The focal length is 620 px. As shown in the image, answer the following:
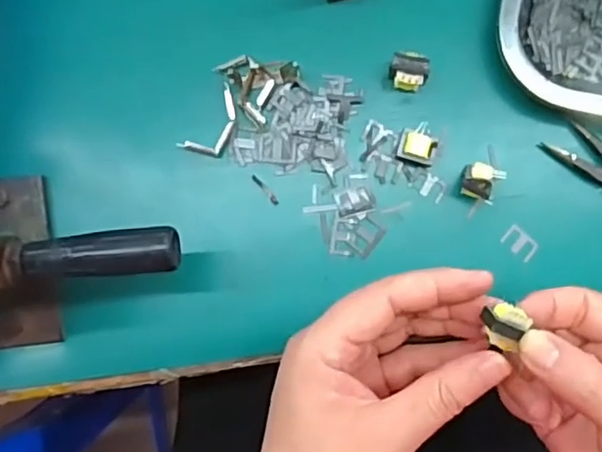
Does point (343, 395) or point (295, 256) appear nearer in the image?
point (343, 395)

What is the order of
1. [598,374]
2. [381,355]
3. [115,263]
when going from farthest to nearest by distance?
1. [381,355]
2. [115,263]
3. [598,374]

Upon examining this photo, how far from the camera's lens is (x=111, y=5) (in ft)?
1.070

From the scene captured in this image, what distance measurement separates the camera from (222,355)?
32.6cm

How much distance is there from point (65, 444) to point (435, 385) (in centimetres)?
54.4

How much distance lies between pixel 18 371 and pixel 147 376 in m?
0.058

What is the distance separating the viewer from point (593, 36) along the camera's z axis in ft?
1.032

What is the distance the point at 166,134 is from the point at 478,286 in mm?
171

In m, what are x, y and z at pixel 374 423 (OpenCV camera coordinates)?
(0.029, 0.077, 0.240)

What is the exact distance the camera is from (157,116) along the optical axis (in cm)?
32.1

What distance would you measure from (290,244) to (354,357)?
8.6 centimetres

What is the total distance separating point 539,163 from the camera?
0.318 meters

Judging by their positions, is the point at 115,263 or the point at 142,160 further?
the point at 142,160

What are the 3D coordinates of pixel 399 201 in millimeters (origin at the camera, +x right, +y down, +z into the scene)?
(52, -13, 320)

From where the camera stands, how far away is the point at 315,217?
321 mm

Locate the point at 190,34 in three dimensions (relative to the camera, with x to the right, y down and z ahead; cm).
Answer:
(-5.4, -9.7, 32.7)

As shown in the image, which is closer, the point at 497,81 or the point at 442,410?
the point at 442,410

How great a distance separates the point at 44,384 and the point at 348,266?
15.6 cm

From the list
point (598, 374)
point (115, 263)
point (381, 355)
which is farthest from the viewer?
point (381, 355)

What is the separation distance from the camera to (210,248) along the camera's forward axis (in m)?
0.325

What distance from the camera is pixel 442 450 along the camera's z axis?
37.2 centimetres

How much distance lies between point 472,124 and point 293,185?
0.328 feet

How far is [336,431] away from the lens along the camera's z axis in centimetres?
24.1
